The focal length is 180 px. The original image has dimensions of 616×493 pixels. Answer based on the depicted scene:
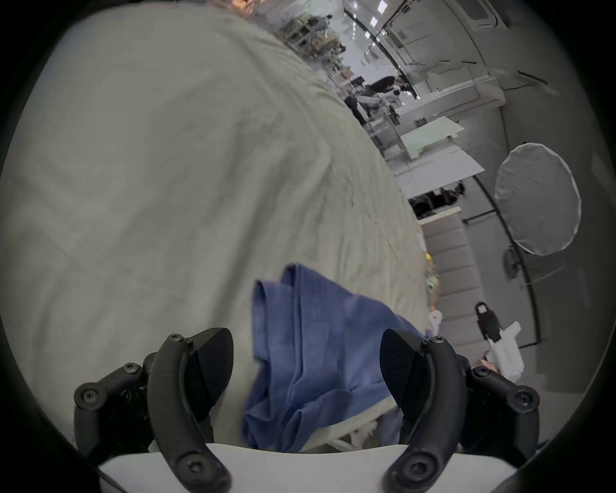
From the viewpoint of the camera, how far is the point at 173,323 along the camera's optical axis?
0.08m

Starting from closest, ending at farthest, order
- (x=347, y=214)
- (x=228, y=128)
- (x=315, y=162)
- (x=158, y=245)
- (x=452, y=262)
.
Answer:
1. (x=158, y=245)
2. (x=228, y=128)
3. (x=315, y=162)
4. (x=347, y=214)
5. (x=452, y=262)

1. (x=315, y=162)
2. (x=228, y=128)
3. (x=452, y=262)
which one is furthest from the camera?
(x=452, y=262)

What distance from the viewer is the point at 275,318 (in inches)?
5.13

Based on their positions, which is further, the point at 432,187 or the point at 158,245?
the point at 432,187

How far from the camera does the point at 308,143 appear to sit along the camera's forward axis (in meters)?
0.26

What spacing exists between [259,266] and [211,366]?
0.08 m

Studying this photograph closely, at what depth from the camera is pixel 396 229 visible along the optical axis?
1.785ft

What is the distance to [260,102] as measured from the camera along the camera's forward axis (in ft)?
0.65

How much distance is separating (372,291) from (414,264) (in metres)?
0.50

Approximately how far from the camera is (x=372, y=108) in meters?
3.01

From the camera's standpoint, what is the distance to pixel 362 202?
0.35 meters

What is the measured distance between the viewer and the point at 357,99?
2879 mm

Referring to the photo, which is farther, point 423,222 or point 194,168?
point 423,222

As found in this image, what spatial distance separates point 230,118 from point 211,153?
6.2cm

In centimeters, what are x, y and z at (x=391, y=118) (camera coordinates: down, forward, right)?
(-275.4, 300.2, 178.2)

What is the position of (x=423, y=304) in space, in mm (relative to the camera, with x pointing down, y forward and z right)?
(242, 659, 490)

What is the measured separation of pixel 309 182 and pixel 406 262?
1.563ft

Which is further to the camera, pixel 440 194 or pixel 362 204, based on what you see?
pixel 440 194

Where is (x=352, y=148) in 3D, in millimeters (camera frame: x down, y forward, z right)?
(-274, 448, 122)

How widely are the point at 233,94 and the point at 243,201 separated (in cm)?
15.8

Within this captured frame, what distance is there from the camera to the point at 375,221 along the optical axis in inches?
15.50

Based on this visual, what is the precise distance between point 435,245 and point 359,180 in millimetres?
1090
